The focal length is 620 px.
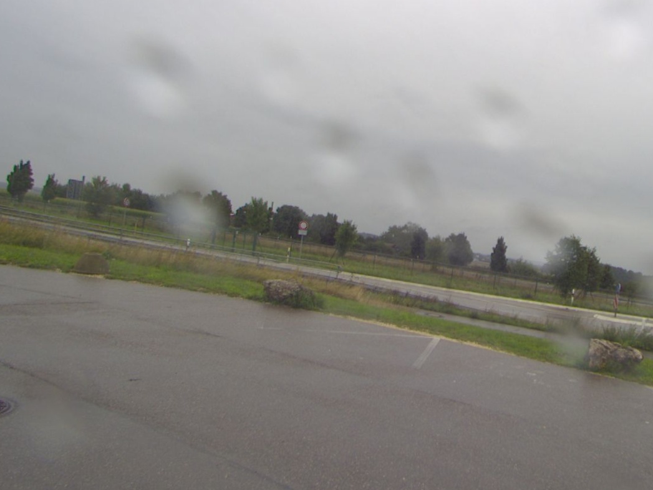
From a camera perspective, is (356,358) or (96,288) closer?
(356,358)

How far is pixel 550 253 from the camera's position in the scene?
43.2 metres

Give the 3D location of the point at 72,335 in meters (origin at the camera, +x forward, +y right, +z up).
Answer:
(8.06, -2.99, -1.06)

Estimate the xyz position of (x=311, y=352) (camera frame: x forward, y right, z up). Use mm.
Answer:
(8343, -176, -1376)

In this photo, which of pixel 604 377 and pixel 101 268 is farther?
pixel 101 268

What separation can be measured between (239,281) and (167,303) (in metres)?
4.50

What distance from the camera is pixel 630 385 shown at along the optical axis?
8240mm

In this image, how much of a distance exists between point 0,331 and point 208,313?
11.9ft

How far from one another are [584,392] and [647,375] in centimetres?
247

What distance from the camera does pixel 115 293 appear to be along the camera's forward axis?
39.7 feet

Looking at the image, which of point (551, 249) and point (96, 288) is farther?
point (551, 249)

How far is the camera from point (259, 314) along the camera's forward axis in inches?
452

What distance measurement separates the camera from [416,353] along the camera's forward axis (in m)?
9.06

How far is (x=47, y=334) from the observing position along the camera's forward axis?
8.04 meters

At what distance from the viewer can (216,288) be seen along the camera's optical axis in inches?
564

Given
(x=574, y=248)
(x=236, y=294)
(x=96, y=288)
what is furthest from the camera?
(x=574, y=248)

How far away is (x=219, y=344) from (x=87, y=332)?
5.23ft

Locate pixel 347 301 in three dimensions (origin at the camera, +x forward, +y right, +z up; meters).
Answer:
(14.65, 0.53, -1.29)

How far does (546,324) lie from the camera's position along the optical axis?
23.7m

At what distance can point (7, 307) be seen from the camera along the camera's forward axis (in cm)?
965

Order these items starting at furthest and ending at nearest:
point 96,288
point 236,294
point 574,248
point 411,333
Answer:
point 574,248 > point 236,294 > point 96,288 > point 411,333

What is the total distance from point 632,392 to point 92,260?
11.6 m

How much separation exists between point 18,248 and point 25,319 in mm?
8757
